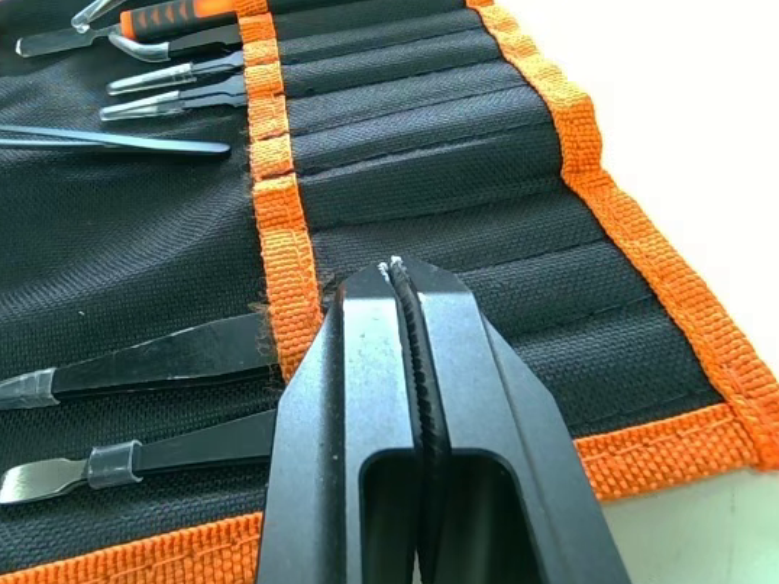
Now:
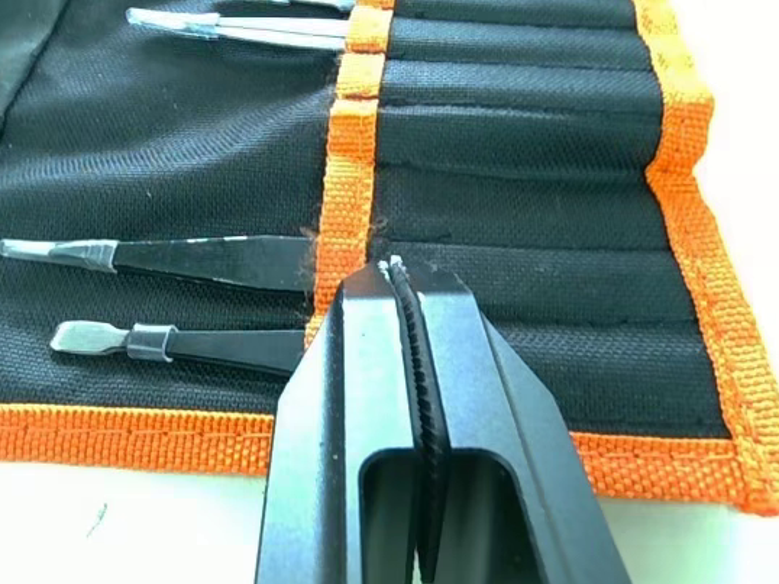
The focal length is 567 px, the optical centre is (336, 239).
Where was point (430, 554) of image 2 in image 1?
on the gripper
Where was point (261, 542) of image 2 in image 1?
on the gripper
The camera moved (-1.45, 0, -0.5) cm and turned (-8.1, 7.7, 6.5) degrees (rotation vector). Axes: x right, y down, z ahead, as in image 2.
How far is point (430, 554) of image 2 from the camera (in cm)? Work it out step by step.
In image 1: it moves with the camera, so can't triangulate
Depth by eye ~ 6.5 cm
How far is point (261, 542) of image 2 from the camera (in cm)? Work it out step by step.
In image 1: it moves with the camera, so can't triangulate
Depth by eye ~ 5.4 cm
